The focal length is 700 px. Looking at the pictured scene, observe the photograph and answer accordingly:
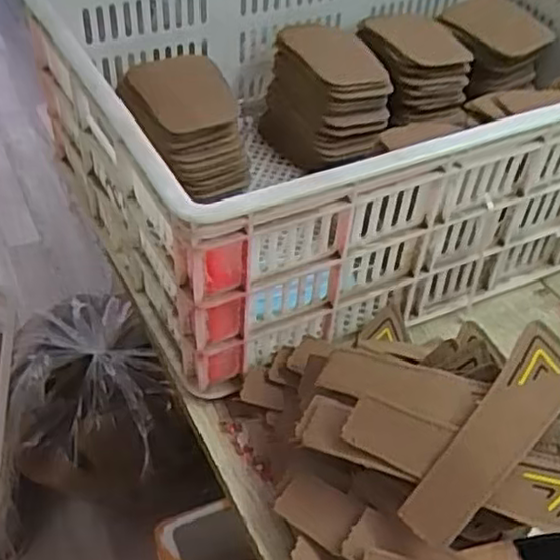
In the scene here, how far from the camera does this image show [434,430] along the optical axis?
0.43 m

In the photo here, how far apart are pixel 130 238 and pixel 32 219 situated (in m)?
1.37

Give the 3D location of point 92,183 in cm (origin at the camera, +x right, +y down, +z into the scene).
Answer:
(-18.7, -9.0, 70.2)

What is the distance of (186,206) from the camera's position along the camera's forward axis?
17.22 inches

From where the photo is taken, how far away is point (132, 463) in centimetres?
93.0

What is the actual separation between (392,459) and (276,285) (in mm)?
154

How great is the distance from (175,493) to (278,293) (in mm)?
542

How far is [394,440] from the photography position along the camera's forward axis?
439 millimetres

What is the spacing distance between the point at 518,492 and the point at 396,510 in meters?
0.07

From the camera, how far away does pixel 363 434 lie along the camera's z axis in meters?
0.45

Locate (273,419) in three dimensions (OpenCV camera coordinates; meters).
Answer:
(-0.005, 0.111, 0.532)

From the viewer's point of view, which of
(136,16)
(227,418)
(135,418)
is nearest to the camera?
(227,418)

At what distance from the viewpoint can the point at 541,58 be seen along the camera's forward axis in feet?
3.02

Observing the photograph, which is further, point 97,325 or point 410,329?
point 97,325

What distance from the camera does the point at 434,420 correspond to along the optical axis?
0.44 meters

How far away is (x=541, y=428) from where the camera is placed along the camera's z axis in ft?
1.35

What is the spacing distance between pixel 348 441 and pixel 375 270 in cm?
16.9

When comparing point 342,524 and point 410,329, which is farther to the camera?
point 410,329

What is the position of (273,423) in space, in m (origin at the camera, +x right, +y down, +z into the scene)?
(-0.005, 0.114, 0.529)

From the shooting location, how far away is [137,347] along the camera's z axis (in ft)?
3.30

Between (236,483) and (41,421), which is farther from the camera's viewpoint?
(41,421)

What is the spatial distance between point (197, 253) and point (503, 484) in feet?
0.78

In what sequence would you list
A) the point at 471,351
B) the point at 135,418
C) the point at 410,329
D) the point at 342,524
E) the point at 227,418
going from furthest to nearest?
the point at 135,418, the point at 410,329, the point at 227,418, the point at 471,351, the point at 342,524
